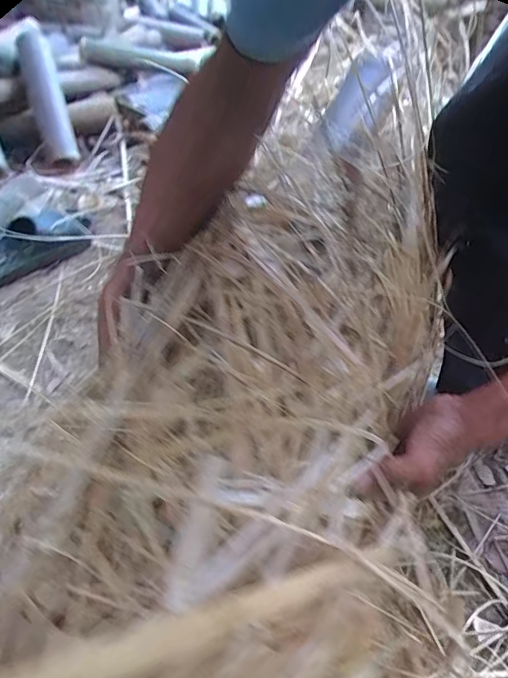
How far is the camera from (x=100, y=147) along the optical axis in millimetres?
1211

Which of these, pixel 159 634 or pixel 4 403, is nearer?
pixel 159 634

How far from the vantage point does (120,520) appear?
260 millimetres

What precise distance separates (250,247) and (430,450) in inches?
8.73

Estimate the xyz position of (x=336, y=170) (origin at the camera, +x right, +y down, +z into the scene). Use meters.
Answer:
(0.078, -0.160, 0.437)

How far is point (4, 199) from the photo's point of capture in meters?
0.93

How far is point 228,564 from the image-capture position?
0.861 ft

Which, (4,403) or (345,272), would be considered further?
(4,403)

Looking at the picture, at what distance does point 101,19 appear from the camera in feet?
5.55

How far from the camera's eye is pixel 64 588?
0.26 m

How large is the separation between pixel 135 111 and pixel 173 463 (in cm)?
127.9

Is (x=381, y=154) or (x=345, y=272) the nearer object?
(x=345, y=272)

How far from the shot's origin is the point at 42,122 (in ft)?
3.66

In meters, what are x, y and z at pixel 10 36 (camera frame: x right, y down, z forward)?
(-0.809, -1.004, 1.531)

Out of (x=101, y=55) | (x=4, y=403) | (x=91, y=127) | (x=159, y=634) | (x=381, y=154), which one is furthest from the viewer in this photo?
(x=101, y=55)

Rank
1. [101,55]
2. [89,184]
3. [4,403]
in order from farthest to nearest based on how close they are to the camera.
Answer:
1. [101,55]
2. [89,184]
3. [4,403]

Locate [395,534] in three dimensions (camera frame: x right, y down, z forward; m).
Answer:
(0.092, 0.128, 0.301)

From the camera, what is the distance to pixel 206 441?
29.0 cm

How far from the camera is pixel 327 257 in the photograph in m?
0.39

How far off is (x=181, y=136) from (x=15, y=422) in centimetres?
50.8

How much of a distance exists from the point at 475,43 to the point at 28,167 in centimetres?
89.4

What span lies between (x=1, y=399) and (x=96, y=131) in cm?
83.2

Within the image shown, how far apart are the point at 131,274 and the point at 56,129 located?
0.94m
